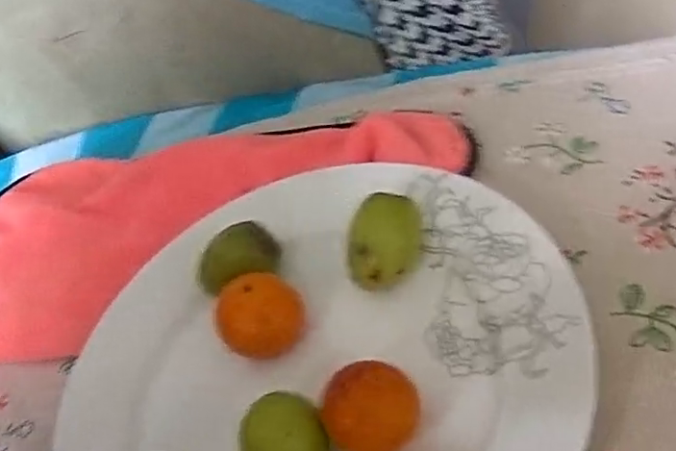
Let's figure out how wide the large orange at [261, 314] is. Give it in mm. 33
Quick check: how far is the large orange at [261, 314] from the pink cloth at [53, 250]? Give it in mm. 141
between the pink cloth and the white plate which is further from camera pink cloth
